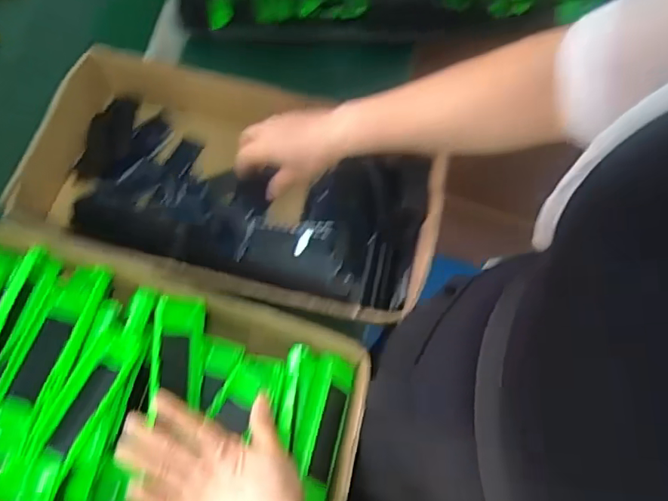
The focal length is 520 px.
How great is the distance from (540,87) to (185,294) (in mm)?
346

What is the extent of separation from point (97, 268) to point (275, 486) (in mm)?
270

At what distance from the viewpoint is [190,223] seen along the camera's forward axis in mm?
550

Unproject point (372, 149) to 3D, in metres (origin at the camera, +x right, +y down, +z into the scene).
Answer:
(0.035, -0.093, 0.487)

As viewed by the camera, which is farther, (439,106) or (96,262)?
(96,262)

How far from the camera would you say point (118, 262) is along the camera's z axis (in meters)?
0.489

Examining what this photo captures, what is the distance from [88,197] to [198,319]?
210mm

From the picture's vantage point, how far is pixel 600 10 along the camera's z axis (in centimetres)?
36.2

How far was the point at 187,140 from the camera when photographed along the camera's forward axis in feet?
2.013

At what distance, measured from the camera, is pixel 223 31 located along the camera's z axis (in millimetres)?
667

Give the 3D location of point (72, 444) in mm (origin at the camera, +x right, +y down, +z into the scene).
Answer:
(-217, 161, 416)

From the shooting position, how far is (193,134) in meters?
0.613

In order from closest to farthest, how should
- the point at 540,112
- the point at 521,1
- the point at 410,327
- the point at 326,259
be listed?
the point at 540,112 < the point at 410,327 < the point at 326,259 < the point at 521,1

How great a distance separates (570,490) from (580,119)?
0.235 m

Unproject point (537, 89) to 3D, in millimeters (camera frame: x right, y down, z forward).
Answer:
(153, -122, 410)

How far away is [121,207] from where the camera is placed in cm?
56.3

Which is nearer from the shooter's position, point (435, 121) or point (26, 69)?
point (435, 121)

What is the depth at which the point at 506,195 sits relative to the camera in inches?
40.85

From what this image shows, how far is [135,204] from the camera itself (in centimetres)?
56.8

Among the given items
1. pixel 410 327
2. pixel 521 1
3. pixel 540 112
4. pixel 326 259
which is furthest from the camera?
pixel 521 1

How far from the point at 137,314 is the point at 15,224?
15.5 cm

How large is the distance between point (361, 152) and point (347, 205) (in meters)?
0.114
